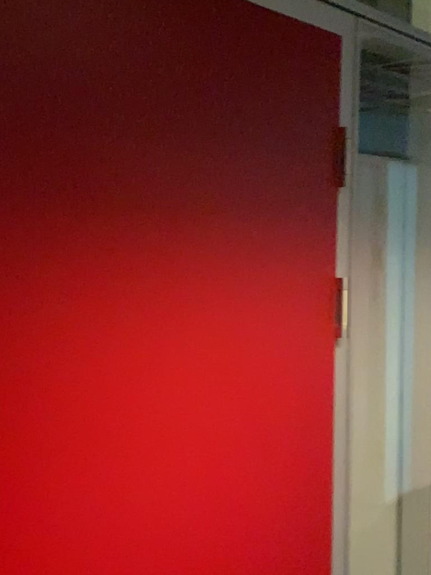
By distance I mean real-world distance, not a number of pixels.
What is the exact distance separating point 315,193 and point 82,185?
643 mm

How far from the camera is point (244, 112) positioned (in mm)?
1531

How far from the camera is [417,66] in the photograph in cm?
224

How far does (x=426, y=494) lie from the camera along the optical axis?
2.30 metres

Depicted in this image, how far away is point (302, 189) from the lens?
1.70 metres

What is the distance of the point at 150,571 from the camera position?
141cm

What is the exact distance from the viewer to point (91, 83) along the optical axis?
1.22 metres

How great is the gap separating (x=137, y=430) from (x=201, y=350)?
19 cm

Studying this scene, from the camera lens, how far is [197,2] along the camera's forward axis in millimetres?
1412

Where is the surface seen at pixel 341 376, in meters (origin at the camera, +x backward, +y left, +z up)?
(-1.93, -0.27, -0.19)

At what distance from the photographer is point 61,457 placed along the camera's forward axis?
123cm

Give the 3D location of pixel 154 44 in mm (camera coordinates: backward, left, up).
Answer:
(-1333, 91, 365)

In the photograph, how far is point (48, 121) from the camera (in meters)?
1.16

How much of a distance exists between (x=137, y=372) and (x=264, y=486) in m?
0.42

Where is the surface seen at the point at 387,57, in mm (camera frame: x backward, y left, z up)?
(-2178, -422, 560)
